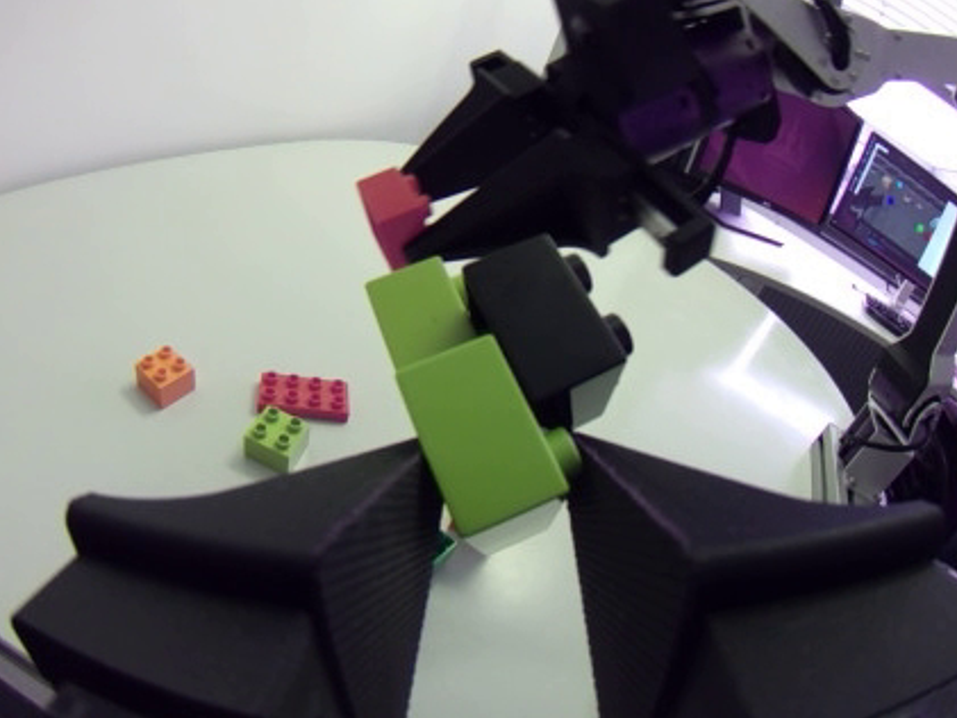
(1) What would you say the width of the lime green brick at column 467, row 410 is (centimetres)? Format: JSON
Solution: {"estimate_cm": 2.0}
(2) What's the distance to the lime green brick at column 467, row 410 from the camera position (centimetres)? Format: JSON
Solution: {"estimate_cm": 8.9}
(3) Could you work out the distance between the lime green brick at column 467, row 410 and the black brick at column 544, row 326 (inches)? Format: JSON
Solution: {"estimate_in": 0.9}
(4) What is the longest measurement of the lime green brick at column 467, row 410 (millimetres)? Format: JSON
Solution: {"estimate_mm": 32}
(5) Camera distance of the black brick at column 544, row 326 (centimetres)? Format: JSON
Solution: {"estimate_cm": 9.9}
